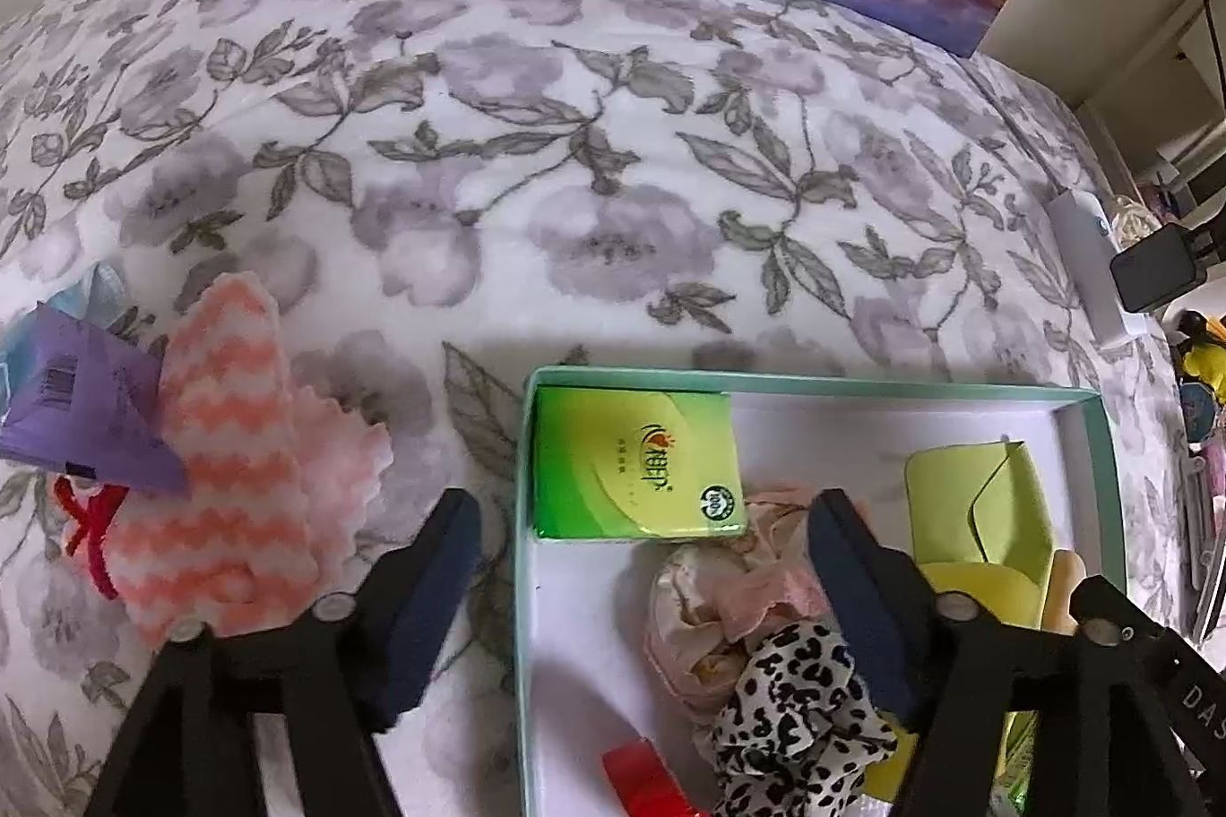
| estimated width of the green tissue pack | 63 millimetres |
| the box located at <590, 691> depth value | 156 millimetres |
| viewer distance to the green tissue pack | 161 millimetres |
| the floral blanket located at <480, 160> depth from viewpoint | 219 millimetres |
